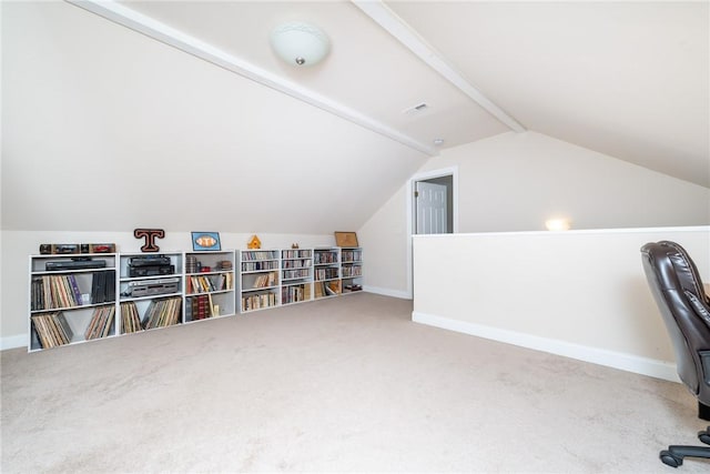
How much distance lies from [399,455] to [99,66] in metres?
3.06

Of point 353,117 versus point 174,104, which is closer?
point 174,104

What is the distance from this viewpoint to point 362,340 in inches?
112

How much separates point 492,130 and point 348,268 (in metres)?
3.33

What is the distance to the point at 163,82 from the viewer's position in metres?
2.25

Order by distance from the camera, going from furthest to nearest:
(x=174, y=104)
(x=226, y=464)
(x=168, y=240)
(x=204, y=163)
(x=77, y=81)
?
(x=168, y=240), (x=204, y=163), (x=174, y=104), (x=77, y=81), (x=226, y=464)

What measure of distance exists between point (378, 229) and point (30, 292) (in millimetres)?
4513

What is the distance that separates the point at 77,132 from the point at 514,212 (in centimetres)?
469

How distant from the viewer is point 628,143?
2482 millimetres

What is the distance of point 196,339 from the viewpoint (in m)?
2.94

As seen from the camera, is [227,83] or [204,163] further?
[204,163]

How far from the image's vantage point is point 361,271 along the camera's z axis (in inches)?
228

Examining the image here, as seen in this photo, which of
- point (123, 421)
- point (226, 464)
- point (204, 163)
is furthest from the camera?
point (204, 163)

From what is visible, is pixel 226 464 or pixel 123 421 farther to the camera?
pixel 123 421

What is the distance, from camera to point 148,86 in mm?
2232

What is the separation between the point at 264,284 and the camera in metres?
4.38

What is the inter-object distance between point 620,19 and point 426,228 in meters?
3.96

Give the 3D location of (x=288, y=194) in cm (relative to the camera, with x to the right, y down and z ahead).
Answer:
(-93, -59, 402)

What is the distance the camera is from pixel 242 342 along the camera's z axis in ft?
9.26

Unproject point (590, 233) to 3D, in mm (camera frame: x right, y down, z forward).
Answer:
(1963, -28, 2383)

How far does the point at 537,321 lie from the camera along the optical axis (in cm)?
262

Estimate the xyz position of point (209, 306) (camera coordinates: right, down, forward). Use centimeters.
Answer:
(-192, 92, 377)

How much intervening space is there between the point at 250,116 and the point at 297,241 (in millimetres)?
2670
